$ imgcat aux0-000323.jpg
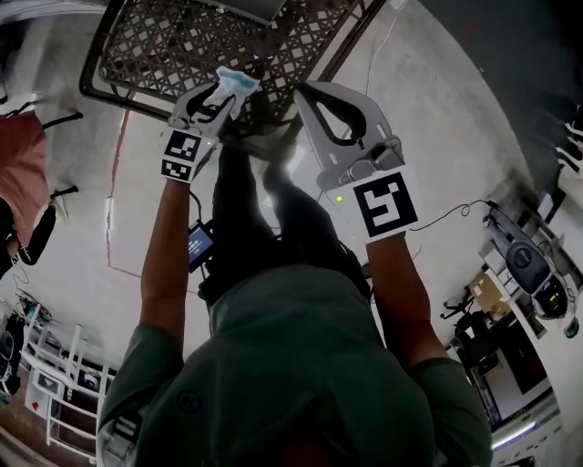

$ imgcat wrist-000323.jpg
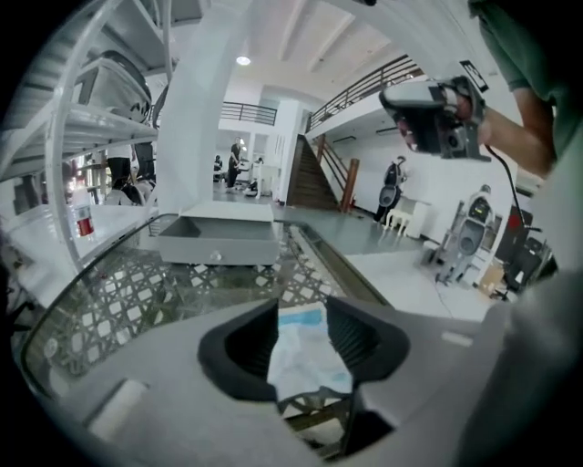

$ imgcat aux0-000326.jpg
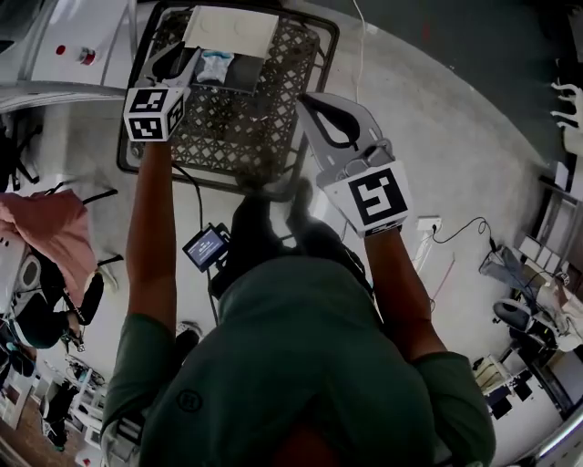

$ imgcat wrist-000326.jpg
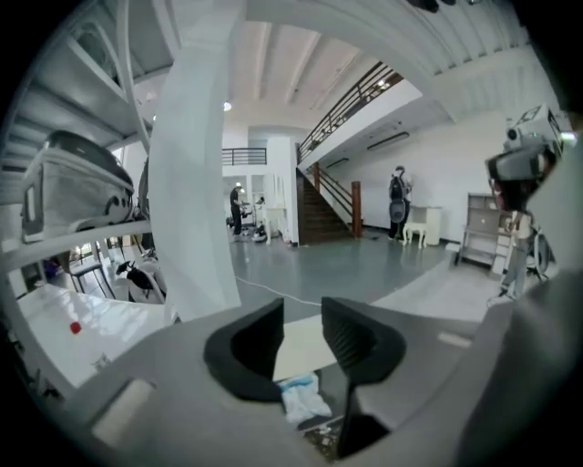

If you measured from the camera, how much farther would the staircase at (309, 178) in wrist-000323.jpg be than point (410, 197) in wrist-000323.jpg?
~1.09 m
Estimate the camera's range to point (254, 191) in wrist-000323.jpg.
~2.96 m
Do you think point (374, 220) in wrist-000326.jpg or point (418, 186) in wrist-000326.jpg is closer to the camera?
point (418, 186) in wrist-000326.jpg
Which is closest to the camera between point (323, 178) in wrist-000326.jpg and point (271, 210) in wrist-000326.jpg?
point (271, 210) in wrist-000326.jpg
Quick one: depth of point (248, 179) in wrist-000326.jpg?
~5.22 m
